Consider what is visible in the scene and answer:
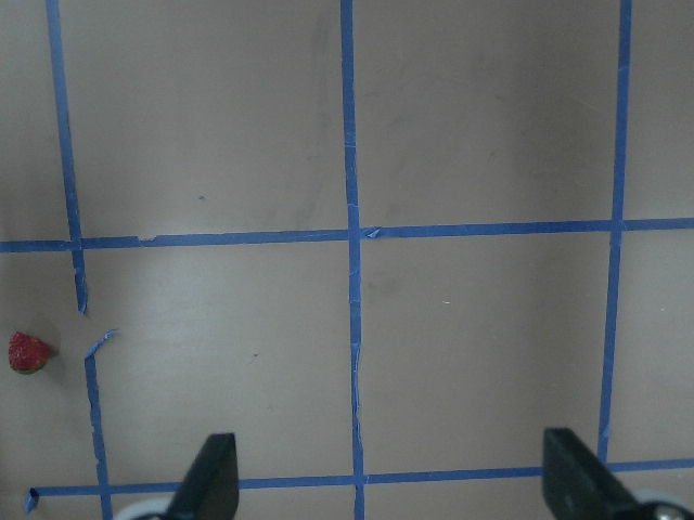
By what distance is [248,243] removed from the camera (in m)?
0.444

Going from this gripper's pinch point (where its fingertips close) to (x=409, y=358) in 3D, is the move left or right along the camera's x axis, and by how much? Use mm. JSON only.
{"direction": "right", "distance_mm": 44}

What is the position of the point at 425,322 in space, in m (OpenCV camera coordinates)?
(0.070, 0.055, 0.459)

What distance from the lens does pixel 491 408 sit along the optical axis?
47.3cm

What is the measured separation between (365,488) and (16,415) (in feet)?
1.091

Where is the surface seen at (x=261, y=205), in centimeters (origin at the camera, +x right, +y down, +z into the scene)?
(-7.5, -4.9, 43.9)

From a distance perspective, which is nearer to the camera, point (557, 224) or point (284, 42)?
point (284, 42)

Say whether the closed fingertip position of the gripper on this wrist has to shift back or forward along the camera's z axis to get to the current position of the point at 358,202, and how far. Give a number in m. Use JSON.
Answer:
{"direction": "forward", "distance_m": 0.280}

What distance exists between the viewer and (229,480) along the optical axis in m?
0.137

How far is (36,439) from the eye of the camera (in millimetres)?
467

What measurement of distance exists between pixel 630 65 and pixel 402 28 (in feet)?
0.646

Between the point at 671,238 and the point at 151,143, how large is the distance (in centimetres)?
46.6

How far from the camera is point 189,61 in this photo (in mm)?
419

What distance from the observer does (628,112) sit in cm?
43.3

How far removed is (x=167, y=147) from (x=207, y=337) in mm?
170

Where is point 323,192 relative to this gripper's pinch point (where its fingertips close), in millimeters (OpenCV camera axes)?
(-34, -119, 278)

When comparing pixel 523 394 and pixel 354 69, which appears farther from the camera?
pixel 523 394

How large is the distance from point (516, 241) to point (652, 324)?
0.152 m

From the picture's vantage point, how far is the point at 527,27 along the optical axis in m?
0.420

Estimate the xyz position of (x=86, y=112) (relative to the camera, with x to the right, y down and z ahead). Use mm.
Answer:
(-221, -127, 424)

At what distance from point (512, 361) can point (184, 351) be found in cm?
30.1

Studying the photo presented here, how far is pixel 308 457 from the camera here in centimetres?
47.6

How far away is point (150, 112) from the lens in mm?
425

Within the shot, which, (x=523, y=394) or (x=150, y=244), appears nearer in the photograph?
(x=150, y=244)

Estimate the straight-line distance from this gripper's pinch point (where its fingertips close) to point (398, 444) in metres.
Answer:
0.338
